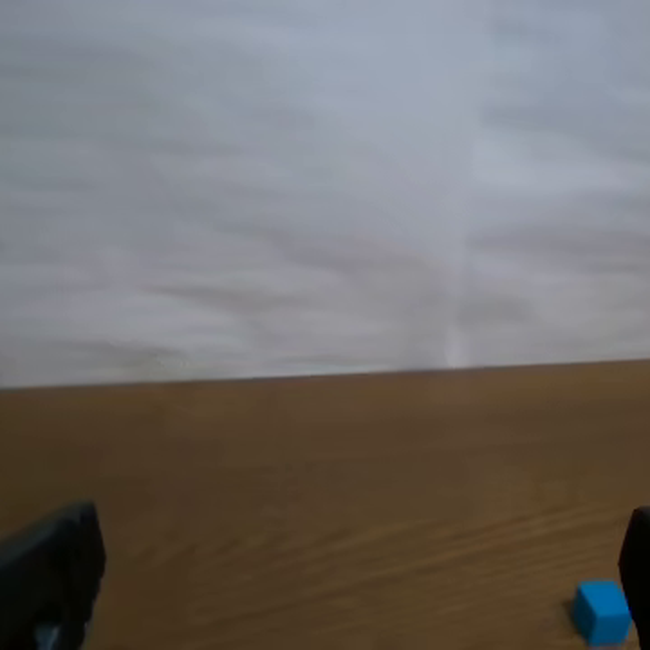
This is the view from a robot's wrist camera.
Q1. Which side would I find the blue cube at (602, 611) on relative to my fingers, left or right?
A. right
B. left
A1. A. right

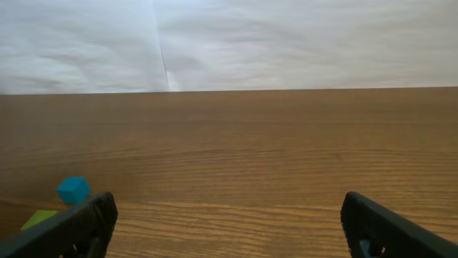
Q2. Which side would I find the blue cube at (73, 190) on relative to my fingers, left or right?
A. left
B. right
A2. A. left

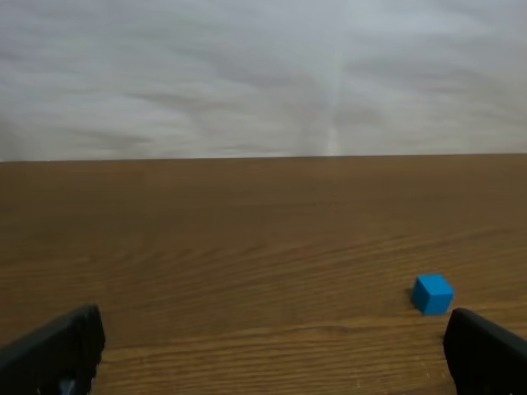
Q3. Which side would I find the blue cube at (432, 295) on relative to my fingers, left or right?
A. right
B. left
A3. A. right

